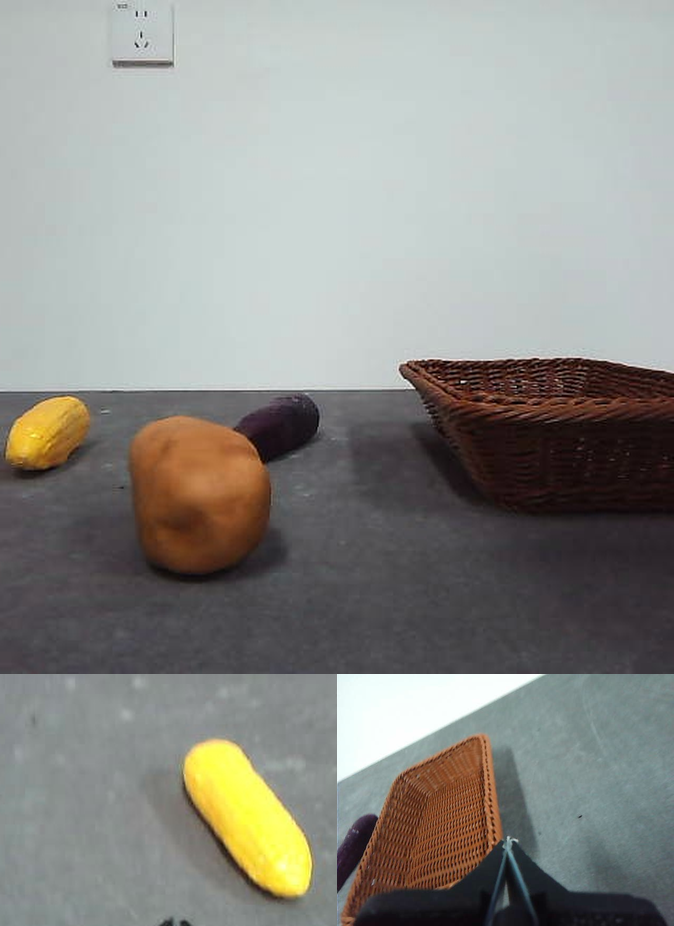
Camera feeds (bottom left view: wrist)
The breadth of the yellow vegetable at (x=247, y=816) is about 4.3cm.
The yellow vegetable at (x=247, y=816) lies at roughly 31.7cm from the camera.
